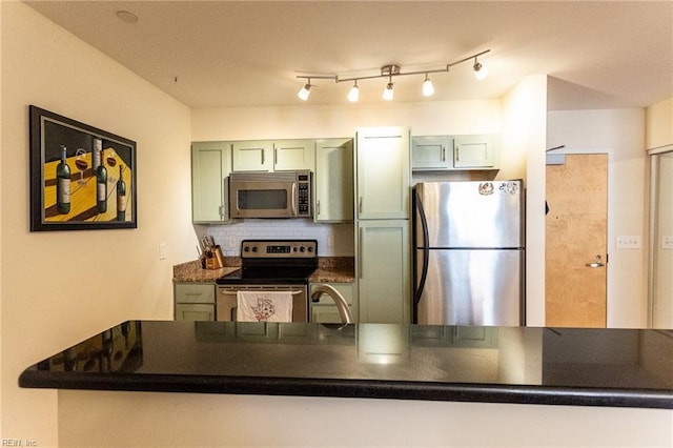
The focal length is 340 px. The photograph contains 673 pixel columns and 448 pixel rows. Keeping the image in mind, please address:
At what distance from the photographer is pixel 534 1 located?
5.22ft

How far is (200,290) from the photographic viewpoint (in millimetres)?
2820

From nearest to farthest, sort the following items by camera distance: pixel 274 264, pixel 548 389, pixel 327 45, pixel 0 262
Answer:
pixel 548 389 < pixel 0 262 < pixel 327 45 < pixel 274 264

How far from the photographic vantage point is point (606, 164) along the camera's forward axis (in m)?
3.30

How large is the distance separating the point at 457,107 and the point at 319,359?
278 centimetres

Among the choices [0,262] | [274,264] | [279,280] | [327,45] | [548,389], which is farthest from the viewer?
[274,264]

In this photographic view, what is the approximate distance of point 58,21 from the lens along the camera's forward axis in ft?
5.60

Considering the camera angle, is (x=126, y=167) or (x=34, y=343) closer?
(x=34, y=343)

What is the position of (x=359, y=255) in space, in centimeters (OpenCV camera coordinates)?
(18, 25, 279)

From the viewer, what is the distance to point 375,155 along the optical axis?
2766 mm

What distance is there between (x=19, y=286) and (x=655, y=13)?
10.6 feet

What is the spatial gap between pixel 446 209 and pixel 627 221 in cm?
214

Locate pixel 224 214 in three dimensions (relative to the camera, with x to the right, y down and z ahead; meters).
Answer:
(-1.02, -0.09, 3.14)

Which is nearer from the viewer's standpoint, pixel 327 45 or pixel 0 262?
pixel 0 262

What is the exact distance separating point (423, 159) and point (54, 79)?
8.28 feet

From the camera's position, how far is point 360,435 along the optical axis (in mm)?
839

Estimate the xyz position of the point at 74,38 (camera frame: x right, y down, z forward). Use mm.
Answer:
(-1407, -995, 1843)

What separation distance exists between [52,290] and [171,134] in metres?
1.60

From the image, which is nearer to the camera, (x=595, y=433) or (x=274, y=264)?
(x=595, y=433)

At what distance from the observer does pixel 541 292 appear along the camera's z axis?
8.12 ft

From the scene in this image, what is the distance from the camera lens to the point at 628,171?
3281 mm

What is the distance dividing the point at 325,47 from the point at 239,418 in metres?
1.92

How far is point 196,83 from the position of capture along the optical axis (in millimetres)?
2562
